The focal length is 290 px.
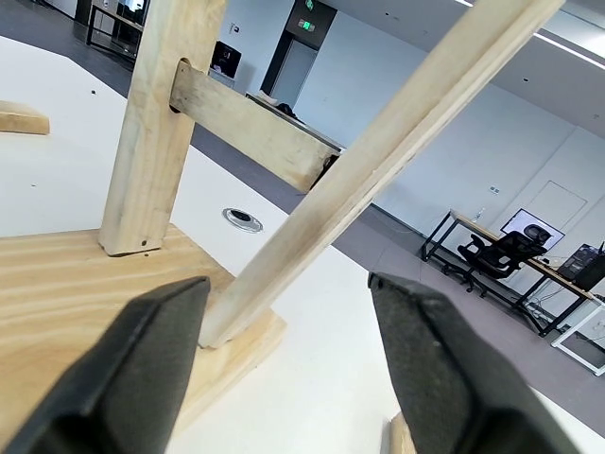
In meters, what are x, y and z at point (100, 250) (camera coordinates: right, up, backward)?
(-0.134, -0.001, -0.194)

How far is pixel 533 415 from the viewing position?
4.9 cm

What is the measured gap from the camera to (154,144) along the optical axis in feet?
0.573

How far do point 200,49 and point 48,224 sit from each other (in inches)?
6.86

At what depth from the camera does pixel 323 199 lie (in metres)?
0.132

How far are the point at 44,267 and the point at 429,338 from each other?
0.673 feet

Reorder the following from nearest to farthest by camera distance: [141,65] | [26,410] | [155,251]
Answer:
1. [26,410]
2. [141,65]
3. [155,251]

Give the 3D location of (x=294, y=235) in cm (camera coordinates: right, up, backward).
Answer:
(-0.3, 0.6, -14.1)

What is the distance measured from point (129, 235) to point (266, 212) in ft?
0.871

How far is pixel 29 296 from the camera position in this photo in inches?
5.87

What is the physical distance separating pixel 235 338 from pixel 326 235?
0.103 metres

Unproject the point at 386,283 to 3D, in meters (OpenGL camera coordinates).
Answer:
(0.027, -0.011, -0.090)

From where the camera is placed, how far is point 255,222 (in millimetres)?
403

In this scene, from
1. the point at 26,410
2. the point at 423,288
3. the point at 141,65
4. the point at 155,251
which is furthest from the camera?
the point at 155,251

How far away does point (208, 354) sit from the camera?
0.175 metres

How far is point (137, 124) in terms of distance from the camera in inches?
6.55

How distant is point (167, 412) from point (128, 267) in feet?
0.490

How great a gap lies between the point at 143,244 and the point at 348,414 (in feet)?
0.636

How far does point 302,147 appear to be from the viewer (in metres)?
0.147

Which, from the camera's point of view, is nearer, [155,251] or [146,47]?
[146,47]

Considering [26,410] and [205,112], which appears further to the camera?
[205,112]

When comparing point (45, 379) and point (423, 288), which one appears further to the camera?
point (45, 379)

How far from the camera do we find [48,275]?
16.3cm
